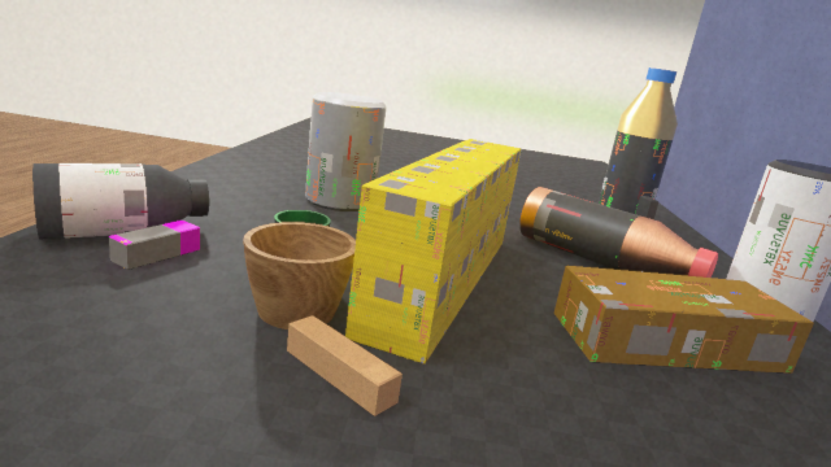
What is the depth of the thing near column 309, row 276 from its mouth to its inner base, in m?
0.041
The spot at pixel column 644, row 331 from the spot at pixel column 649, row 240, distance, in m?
0.151
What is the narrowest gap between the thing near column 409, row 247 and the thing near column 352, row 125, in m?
0.093
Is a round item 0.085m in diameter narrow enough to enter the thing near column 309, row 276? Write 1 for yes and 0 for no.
0
